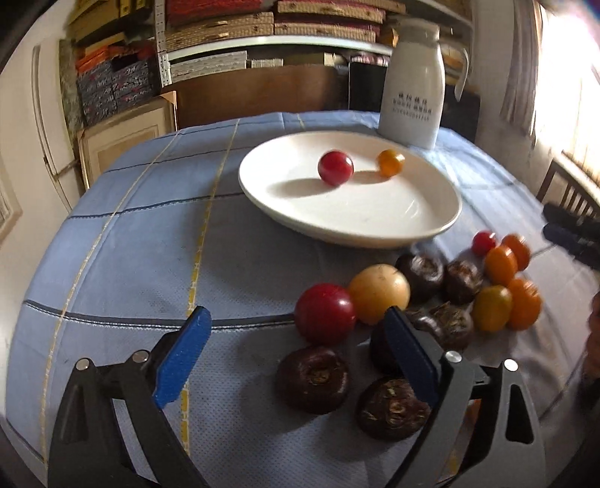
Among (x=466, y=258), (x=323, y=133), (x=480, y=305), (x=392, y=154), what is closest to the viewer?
(x=480, y=305)

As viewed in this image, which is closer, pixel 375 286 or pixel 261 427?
pixel 261 427

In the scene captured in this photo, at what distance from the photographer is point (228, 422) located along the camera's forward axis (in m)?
0.102

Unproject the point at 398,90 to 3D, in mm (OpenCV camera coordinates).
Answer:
(203, -312, 349)

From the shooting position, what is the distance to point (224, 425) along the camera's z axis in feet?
0.330

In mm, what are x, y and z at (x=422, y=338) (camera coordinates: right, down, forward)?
(50, 36, 77)

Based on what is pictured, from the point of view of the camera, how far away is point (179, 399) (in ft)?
0.358

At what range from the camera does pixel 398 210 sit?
0.233 m

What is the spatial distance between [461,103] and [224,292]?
5.589 ft

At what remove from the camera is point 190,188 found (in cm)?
28.3

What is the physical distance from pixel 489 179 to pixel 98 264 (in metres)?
0.647

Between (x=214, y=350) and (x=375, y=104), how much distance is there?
128.7 cm

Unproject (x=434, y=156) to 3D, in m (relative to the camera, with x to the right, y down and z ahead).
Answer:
(0.282, -0.186, 0.387)

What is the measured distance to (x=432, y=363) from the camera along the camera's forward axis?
0.063 meters

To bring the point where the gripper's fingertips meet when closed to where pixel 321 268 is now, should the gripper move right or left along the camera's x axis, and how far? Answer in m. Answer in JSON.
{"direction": "right", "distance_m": 0.020}

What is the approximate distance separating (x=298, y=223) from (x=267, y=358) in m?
0.096

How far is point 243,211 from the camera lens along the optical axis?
0.795 feet

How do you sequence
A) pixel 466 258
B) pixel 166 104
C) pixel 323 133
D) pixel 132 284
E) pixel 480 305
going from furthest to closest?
pixel 166 104
pixel 323 133
pixel 466 258
pixel 132 284
pixel 480 305

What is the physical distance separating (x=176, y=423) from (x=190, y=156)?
1.341ft

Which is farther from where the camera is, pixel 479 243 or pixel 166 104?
pixel 166 104

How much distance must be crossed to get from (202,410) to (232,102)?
1191mm

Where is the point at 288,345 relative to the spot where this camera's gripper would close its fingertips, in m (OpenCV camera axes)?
(-0.005, 0.029, 0.010)

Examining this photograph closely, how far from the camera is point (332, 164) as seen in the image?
244 mm

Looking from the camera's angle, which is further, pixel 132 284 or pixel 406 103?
pixel 406 103

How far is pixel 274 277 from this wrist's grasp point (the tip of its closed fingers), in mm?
54

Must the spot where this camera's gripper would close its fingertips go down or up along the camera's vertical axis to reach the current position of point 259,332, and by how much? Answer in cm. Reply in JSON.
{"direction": "down", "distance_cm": 2.3}

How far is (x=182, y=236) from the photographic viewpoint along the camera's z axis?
215mm
